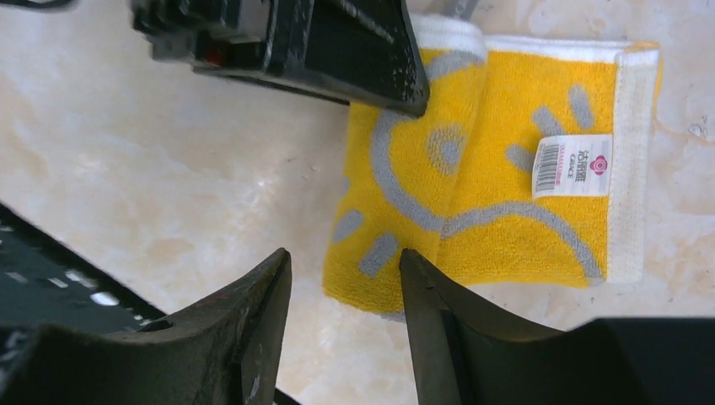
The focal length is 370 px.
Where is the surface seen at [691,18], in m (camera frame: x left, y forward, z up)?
(-0.175, 0.190, 0.098)

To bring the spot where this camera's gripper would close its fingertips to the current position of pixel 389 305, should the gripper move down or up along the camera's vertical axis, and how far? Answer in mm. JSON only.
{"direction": "down", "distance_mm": 23}

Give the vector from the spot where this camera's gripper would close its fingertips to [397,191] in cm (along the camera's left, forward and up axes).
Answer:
(-2.1, 0.5, 2.6)

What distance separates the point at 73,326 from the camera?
0.192m

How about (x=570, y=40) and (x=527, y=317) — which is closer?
(x=570, y=40)

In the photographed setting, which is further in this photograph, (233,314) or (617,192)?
(617,192)

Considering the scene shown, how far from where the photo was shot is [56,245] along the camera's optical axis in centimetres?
18.5

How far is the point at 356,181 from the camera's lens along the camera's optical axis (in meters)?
0.159

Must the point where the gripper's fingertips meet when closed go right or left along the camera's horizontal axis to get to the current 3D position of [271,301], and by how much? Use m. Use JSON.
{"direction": "left", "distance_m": 0.022}

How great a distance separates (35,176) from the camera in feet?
0.587

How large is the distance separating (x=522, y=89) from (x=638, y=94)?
5.4 cm

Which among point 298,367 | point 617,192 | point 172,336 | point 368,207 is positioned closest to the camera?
point 172,336

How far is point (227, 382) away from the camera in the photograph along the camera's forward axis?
0.072 meters

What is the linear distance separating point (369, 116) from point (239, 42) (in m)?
0.075

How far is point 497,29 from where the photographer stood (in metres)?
0.183

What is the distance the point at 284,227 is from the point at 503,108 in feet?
0.410

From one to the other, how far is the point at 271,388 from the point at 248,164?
0.111m

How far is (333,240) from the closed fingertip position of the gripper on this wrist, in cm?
1.7

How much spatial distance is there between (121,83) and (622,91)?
24.0 centimetres

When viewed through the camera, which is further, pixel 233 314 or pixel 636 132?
pixel 636 132

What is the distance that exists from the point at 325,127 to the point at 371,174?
0.148 feet

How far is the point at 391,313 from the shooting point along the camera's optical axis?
15.9 cm

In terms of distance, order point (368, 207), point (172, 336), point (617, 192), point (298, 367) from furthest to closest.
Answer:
point (298, 367)
point (617, 192)
point (368, 207)
point (172, 336)

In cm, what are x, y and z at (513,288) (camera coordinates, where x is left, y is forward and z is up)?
(-9.0, 21.0, -4.9)

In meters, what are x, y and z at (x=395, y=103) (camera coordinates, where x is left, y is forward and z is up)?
(-0.014, 0.136, 0.038)

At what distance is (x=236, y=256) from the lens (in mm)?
194

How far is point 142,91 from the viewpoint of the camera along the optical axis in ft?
0.577
